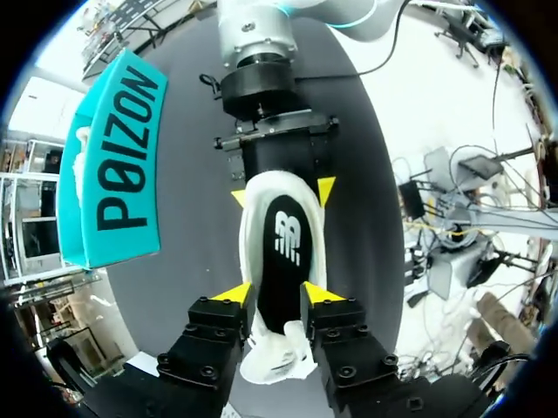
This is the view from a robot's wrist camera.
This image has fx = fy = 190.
Prompt: Depth of pixel (x=181, y=77) from the viewer?
Response: 283mm.

Prompt: Which is farther out, pixel (x=330, y=303) or pixel (x=163, y=347)?
Response: Pixel (x=163, y=347).

Prompt: distance from camera to pixel (x=369, y=229)?
Response: 227mm.

